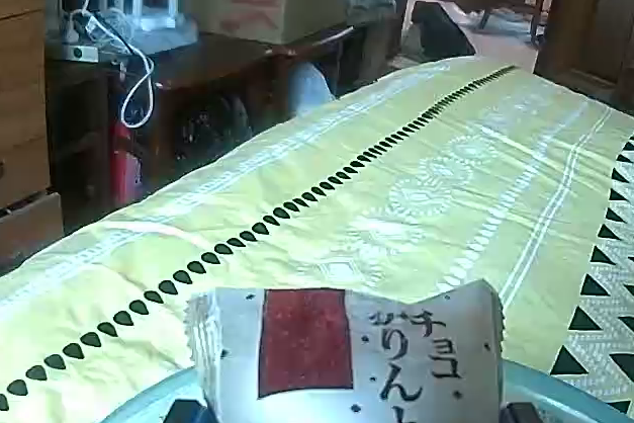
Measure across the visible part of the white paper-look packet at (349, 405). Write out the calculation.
True span ≈ 5.0 cm
Endpoints: (216, 419), (501, 390)
Apparent span = √((501 − 216)² + (419 − 390)²) = 286 px
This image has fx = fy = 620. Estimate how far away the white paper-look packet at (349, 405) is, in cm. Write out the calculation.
Depth = focal length × true span ÷ apparent span = 620 × 5.0 ÷ 286 = 10.8 cm
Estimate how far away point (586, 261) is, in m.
0.670
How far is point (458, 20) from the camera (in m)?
3.978
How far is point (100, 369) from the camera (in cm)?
40.5
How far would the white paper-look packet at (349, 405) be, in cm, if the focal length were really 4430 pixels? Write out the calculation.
Depth = focal length × true span ÷ apparent span = 4430 × 5.0 ÷ 286 = 77.4 cm
